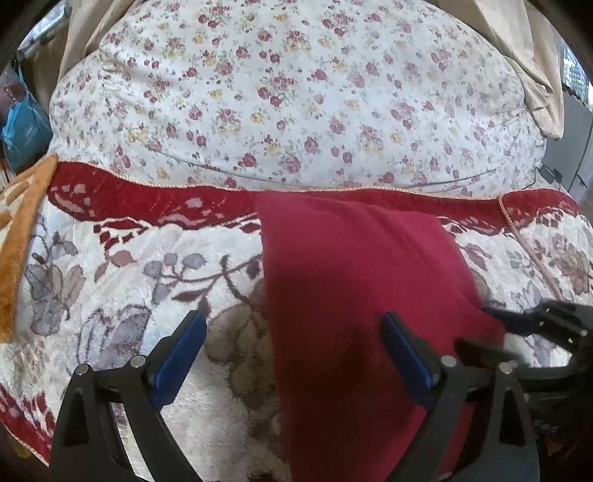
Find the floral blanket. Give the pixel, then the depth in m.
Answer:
[111, 267], 0.230 m

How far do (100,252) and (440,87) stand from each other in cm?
74.8

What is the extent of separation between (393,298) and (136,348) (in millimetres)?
208

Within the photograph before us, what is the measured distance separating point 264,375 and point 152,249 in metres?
0.19

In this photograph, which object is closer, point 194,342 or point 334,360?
point 194,342

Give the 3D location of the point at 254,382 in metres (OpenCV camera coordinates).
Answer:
(-0.030, 0.100, 0.147)

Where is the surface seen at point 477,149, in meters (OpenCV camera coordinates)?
(0.453, -0.245, 0.384)

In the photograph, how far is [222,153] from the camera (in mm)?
362

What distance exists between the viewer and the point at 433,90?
1.165ft

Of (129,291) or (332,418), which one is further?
(129,291)

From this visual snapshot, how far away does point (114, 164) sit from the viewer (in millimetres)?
342

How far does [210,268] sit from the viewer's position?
22.9 cm

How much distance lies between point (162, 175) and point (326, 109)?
0.33m

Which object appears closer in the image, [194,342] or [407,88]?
[194,342]

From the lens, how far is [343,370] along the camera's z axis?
0.372 ft

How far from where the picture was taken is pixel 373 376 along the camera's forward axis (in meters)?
0.11

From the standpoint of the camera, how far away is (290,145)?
0.36 metres

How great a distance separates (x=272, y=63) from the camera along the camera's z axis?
0.32 meters
